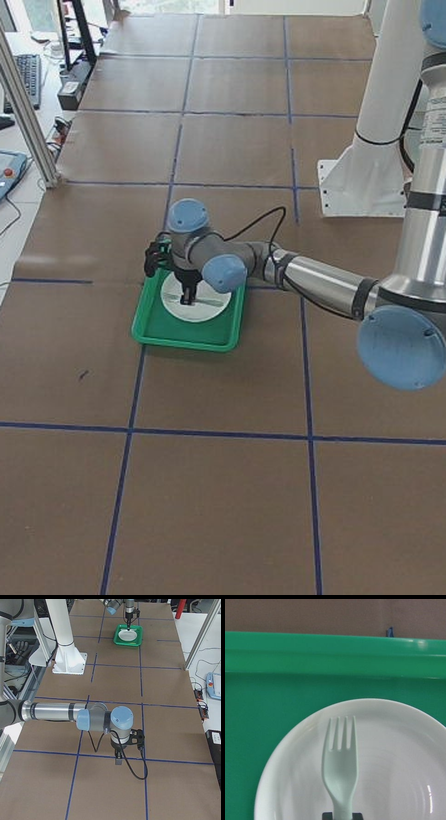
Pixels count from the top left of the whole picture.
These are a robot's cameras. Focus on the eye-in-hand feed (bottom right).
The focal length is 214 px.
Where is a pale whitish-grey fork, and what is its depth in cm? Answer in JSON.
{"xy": [339, 760], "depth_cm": 15.9}
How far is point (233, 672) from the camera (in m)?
0.19
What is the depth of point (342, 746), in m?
0.17
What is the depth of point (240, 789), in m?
0.19
